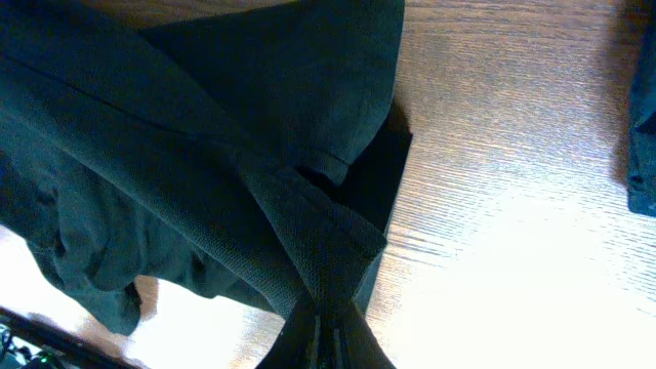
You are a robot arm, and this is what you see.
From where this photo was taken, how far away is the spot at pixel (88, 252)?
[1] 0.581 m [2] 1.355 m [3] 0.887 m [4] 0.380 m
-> 4
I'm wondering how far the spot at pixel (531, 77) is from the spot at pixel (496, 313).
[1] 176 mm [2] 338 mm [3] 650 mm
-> 1
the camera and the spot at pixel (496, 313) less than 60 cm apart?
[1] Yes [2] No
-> 1
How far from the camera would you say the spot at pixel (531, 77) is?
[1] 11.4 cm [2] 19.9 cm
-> 2
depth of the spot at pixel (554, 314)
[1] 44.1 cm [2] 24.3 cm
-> 2
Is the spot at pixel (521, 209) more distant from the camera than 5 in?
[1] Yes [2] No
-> 1
